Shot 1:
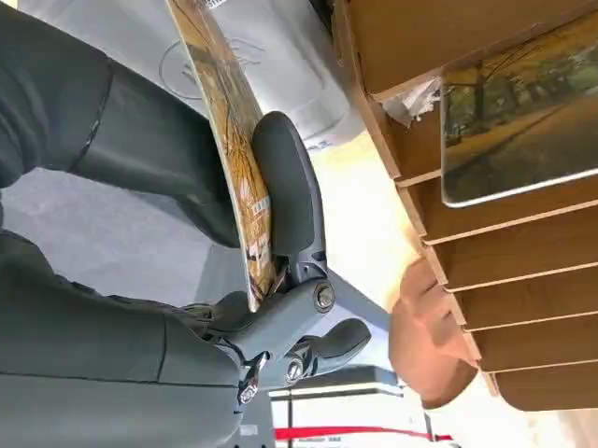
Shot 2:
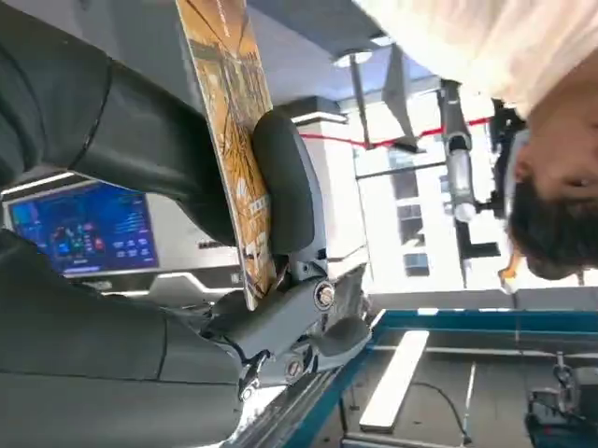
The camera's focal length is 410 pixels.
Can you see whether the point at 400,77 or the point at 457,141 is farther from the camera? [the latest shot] The point at 400,77 is the more distant one.
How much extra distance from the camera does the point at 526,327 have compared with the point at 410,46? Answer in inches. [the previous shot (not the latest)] 2.4 inches, approximately.
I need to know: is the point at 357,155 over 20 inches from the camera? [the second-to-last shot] No
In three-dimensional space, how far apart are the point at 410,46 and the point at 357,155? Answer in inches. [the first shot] ~4.9 inches
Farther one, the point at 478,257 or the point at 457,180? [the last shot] I'd go with the point at 478,257.
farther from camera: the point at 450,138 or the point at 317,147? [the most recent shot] the point at 317,147
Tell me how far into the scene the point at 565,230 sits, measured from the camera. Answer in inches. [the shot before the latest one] I'd say 5.8 inches.
